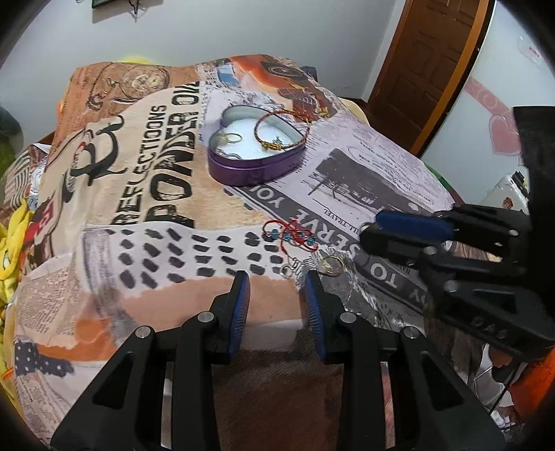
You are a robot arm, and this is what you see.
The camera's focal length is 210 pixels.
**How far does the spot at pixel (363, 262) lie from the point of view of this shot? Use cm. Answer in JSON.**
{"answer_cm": 16.2}

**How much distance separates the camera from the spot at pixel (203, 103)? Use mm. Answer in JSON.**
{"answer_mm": 256}

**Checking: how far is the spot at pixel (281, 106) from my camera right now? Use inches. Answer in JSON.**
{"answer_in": 11.9}

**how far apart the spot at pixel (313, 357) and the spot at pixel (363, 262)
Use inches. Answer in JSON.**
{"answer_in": 3.6}

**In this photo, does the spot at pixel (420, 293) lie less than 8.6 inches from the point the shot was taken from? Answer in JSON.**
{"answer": true}

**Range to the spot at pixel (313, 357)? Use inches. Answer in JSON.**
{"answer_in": 3.9}

